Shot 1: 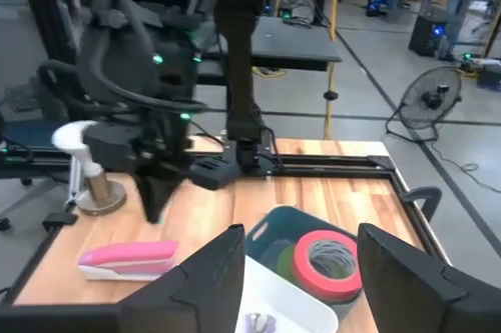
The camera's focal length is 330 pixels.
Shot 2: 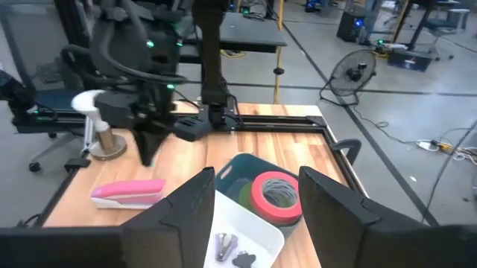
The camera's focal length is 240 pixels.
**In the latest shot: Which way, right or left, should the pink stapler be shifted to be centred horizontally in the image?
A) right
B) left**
A

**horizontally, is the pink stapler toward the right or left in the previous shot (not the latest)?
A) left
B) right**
A

